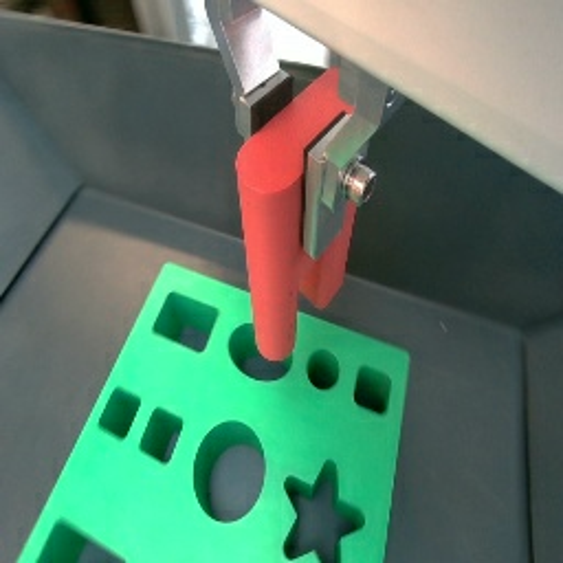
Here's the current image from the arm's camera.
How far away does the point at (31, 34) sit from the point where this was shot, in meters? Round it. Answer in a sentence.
I'd estimate 0.36 m.
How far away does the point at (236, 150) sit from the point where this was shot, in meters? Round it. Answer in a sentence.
I'd estimate 0.35 m.
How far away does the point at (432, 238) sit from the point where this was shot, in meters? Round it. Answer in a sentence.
I'd estimate 0.32 m.
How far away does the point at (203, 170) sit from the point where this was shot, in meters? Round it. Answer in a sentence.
I'd estimate 0.37 m.
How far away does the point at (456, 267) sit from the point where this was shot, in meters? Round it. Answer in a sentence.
I'd estimate 0.33 m.
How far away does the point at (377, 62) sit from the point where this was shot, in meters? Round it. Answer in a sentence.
I'd estimate 0.08 m.
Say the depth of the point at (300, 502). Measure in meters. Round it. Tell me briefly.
Approximately 0.28 m.
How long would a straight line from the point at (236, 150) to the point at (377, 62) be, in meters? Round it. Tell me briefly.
approx 0.28 m
